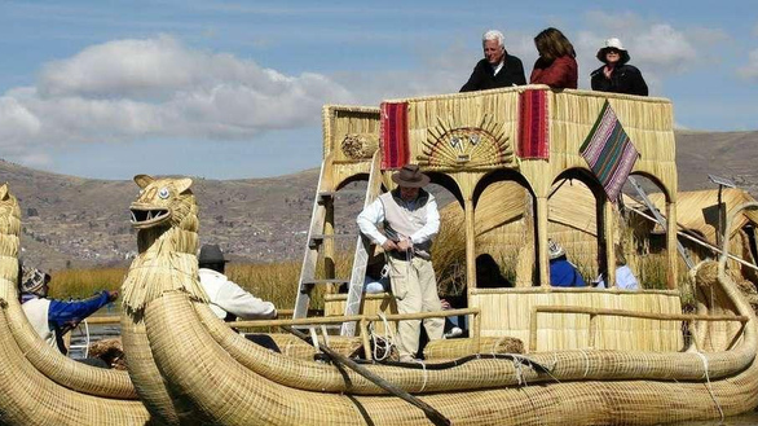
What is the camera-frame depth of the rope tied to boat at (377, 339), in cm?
1197.3
